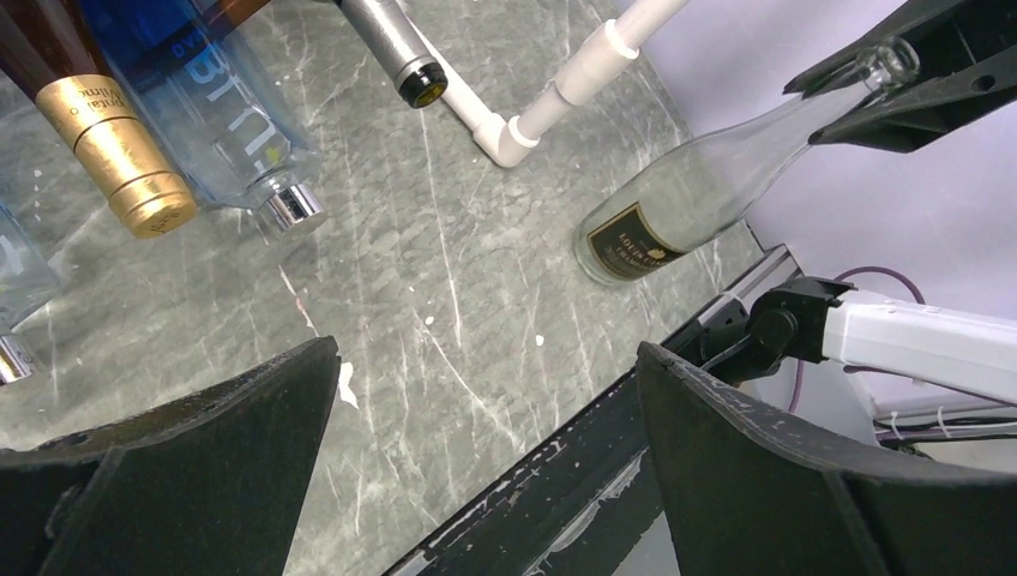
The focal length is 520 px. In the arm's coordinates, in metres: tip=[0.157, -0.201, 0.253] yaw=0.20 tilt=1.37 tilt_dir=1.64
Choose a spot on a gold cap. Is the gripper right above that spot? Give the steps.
Gold cap: at (86, 108)
Spot straight below the gripper: (300, 453)
Gap right in the picture ≈ -0.133 m
Gap up in the picture ≈ 0.101 m
Picture right, in the arm's axes = (cos(yaw), sin(yaw)) = (cos(0.20), sin(0.20)) = (0.980, 0.199)
Picture up, in the arm's axes = (-sin(yaw), cos(yaw)) = (-0.199, 0.980)
Move = gap right × picture right + gap up × picture up = -0.133 × (0.980, 0.199) + 0.101 × (-0.199, 0.980) = (-0.150, 0.073) m
Goal = tip + move = (0.157, -0.201) + (-0.150, 0.073) = (0.007, -0.128) m
Distance to move = √((-0.150)² + 0.073²) = 0.167 m
Lined up (within 0.02 m)? 0.167 ≥ 0.02, so no
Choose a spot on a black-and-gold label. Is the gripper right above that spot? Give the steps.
Black-and-gold label: at (633, 252)
Spot straight below the gripper: (300, 453)
Gap right in the picture ≈ 0.235 m
Gap up in the picture ≈ 0.182 m
Picture right, in the arm's axes = (cos(yaw), sin(yaw)) = (cos(0.20), sin(0.20)) = (0.980, 0.199)
Picture up, in the arm's axes = (-sin(yaw), cos(yaw)) = (-0.199, 0.980)
Move = gap right × picture right + gap up × picture up = 0.235 × (0.980, 0.199) + 0.182 × (-0.199, 0.980) = (0.194, 0.225) m
Goal = tip + move = (0.157, -0.201) + (0.194, 0.225) = (0.351, 0.024) m
Distance to move = √(0.194² + 0.225²) = 0.297 m
Lined up (within 0.02 m)? 0.297 ≥ 0.02, so no
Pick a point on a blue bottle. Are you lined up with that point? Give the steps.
Blue bottle: at (227, 131)
Spot straight below the gripper: (300, 453)
Gap right in the picture ≈ -0.091 m
Gap up in the picture ≈ 0.178 m
Picture right, in the arm's axes = (cos(yaw), sin(yaw)) = (cos(0.20), sin(0.20)) = (0.980, 0.199)
Picture up, in the arm's axes = (-sin(yaw), cos(yaw)) = (-0.199, 0.980)
Move = gap right × picture right + gap up × picture up = -0.091 × (0.980, 0.199) + 0.178 × (-0.199, 0.980) = (-0.125, 0.156) m
Goal = tip + move = (0.157, -0.201) + (-0.125, 0.156) = (0.032, -0.045) m
Distance to move = √((-0.125)² + 0.156²) = 0.200 m
Lined up (within 0.02 m)? 0.200 ≥ 0.02, so no
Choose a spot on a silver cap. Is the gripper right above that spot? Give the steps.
Silver cap: at (290, 209)
Spot straight below the gripper: (300, 453)
Gap right in the picture ≈ -0.046 m
Gap up in the picture ≈ 0.122 m
Picture right, in the arm's axes = (cos(yaw), sin(yaw)) = (cos(0.20), sin(0.20)) = (0.980, 0.199)
Picture up, in the arm's axes = (-sin(yaw), cos(yaw)) = (-0.199, 0.980)
Move = gap right × picture right + gap up × picture up = -0.046 × (0.980, 0.199) + 0.122 × (-0.199, 0.980) = (-0.069, 0.110) m
Goal = tip + move = (0.157, -0.201) + (-0.069, 0.110) = (0.088, -0.091) m
Distance to move = √((-0.069)² + 0.110²) = 0.130 m
Lined up (within 0.02 m)? 0.130 ≥ 0.02, so no
